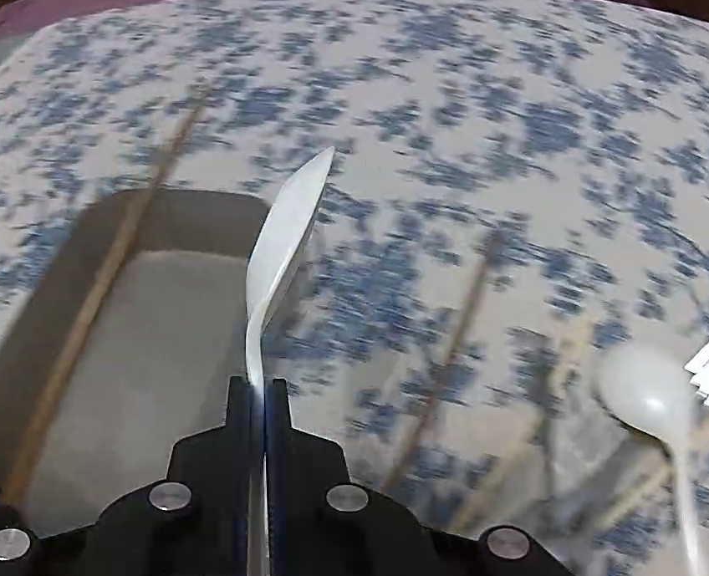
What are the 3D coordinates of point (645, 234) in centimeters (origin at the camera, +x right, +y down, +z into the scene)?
(18.5, -3.1, 28.6)

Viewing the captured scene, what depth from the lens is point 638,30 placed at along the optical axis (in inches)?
17.39

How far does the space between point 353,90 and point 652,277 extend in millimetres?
268

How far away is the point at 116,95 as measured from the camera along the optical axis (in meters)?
0.45

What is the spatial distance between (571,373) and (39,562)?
0.782 ft

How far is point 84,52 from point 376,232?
0.50 metres

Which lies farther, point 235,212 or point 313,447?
point 235,212

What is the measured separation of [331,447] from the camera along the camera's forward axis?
9.7cm

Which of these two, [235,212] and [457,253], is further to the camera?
[457,253]

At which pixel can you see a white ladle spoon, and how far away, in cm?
[653,408], 22.2 cm

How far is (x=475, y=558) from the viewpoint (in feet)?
0.24

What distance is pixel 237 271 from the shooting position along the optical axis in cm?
29.4

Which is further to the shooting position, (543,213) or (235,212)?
(543,213)

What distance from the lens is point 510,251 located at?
0.946 ft

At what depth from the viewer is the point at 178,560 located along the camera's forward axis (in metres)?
0.07

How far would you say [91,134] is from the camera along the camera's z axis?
1.350 feet

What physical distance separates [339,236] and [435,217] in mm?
59

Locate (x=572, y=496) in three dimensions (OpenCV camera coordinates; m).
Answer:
(0.101, 0.092, 0.204)
